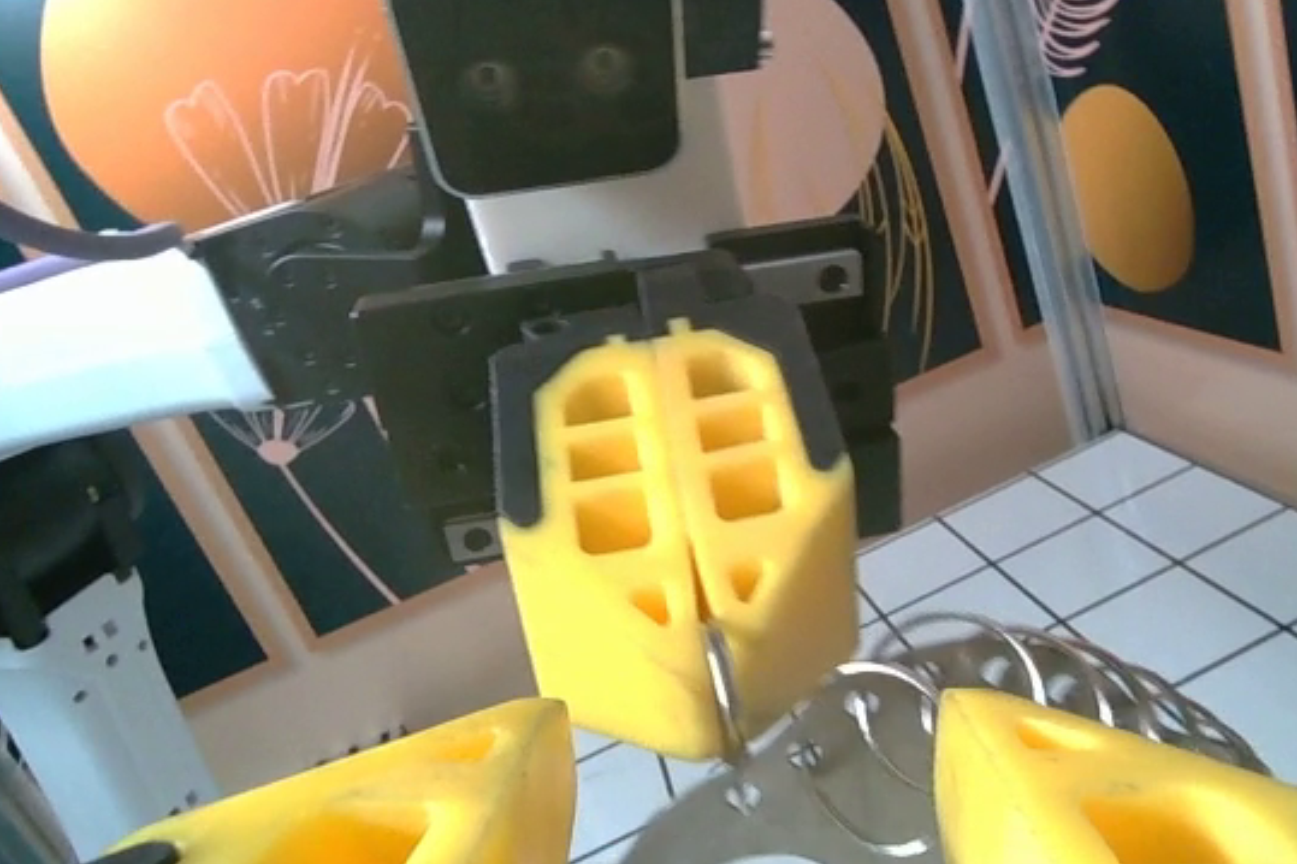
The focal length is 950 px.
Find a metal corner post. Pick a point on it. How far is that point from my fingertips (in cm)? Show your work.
Where the fingertips would meet: at (754, 743), depth ≈ 9.3 cm
Metal corner post: at (1014, 75), depth ≈ 82.6 cm
Forward = object depth - fingertip depth = 82.6 - 9.3 = 73.3 cm
Right of the fingertips ≈ 24.3 cm
Down from the fingertips ≈ -31.1 cm
Distance = √(forward² + right² + down²) = √(73.3² + 24.3² + (-31.1)²) = 83.3 cm
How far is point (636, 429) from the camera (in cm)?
14.4
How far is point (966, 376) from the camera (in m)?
0.91
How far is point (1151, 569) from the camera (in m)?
0.70
